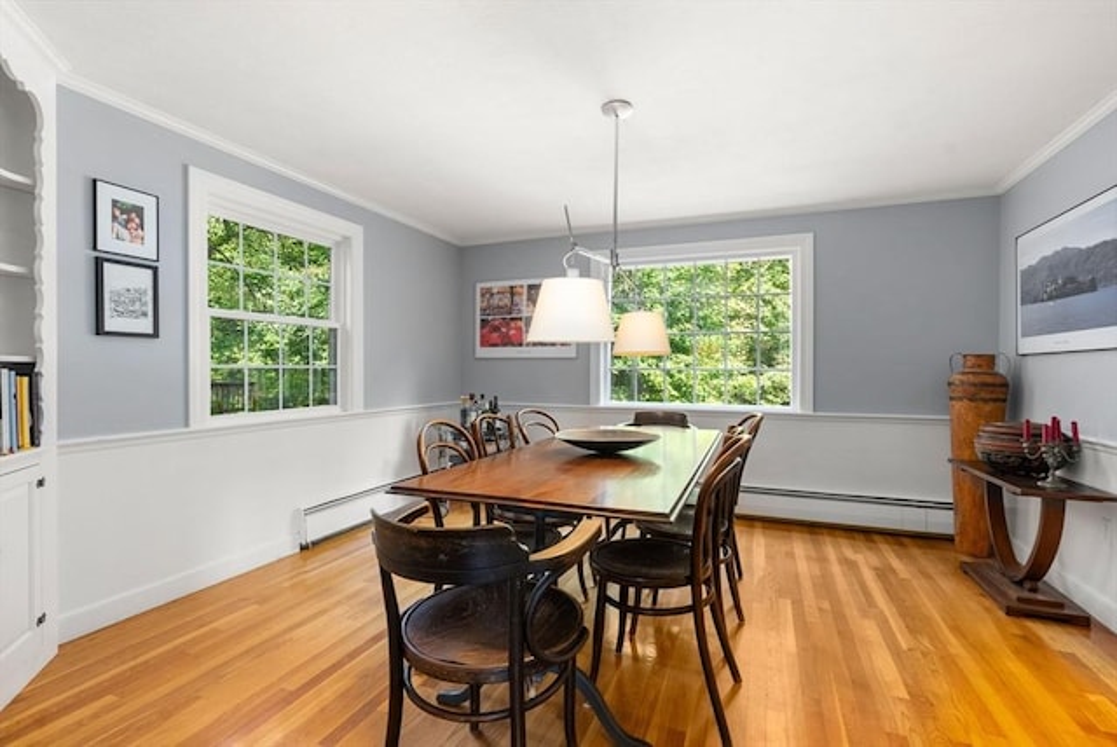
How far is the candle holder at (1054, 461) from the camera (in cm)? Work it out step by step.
Opposite edges: (1022, 449), (1080, 449)
Real span ≈ 27.8 cm
Span in pixels = 1080 - 1022 = 58 px
Focal length ≈ 550 px
Depth = focal length * real span / span in pixels = 550 * 27.8 / 58 = 263.6 cm
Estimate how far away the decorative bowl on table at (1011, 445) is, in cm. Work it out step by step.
Opposite edges: (974, 448), (1041, 448)
Real span ≈ 34.6 cm
Span in pixels = 1041 - 974 = 67 px
Depth = focal length * real span / span in pixels = 550 * 34.6 / 67 = 284.0 cm
